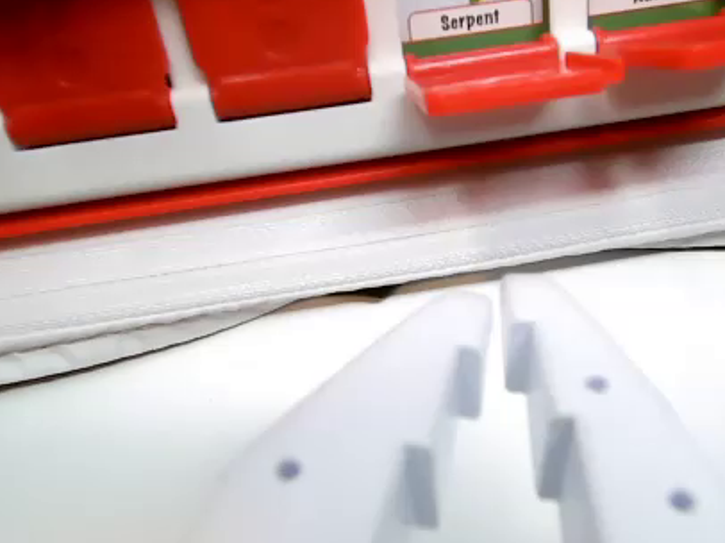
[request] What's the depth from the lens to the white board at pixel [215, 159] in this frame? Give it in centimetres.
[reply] It's 10.8 cm away.
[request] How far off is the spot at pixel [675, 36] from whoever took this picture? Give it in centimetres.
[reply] Roughly 9.5 cm from the viewpoint.
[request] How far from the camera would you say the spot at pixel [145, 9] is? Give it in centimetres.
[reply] Roughly 9.7 cm.
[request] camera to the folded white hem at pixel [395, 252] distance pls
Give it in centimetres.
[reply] I'd say 11.6 cm.
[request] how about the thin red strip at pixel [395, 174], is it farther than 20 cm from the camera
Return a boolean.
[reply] false
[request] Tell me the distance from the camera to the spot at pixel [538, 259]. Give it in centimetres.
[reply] Close to 11.7 cm.
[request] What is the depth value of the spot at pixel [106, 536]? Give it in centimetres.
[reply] Estimated at 11.1 cm.
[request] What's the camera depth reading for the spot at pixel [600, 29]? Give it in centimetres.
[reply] Maybe 10.5 cm.
